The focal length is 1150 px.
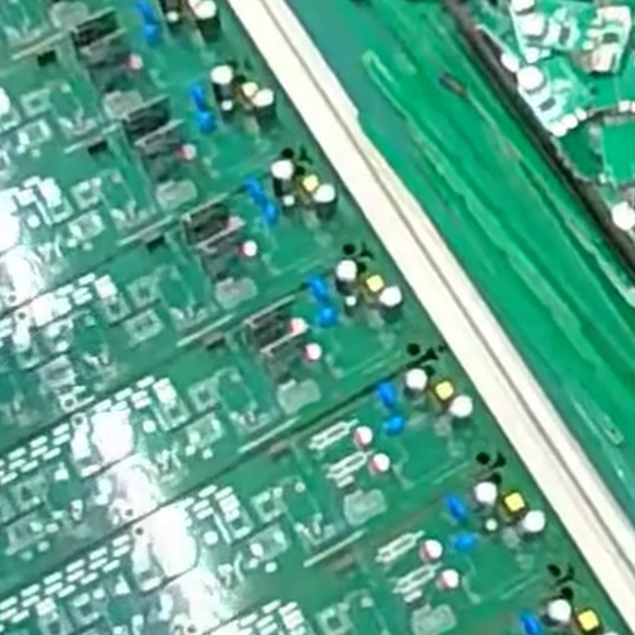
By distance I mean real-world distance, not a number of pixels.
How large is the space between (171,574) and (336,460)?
73 mm

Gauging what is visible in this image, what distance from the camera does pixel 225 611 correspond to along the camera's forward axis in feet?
1.352

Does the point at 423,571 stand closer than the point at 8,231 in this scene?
Yes

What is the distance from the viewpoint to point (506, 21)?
0.452 meters

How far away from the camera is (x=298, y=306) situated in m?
0.445

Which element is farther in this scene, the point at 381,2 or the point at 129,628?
the point at 381,2

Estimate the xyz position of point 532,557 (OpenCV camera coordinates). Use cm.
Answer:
(7.9, 8.8, 41.8)

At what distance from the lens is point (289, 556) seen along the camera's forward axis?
0.418 meters

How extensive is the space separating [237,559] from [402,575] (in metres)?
0.060

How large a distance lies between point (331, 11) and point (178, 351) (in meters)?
0.153

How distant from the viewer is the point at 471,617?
1.346ft

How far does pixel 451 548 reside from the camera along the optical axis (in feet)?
1.368

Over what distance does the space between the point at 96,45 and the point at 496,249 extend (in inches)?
7.10

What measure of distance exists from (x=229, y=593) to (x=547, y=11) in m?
0.251

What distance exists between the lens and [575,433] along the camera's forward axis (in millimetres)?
423

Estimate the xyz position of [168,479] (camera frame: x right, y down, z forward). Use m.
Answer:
(-0.055, 0.061, 0.427)

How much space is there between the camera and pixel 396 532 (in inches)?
16.54

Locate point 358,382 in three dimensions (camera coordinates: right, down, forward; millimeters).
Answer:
(16, 25, 440)

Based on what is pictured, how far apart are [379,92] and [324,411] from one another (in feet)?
0.426

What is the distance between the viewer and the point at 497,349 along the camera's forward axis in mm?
435

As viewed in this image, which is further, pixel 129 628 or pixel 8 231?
pixel 8 231
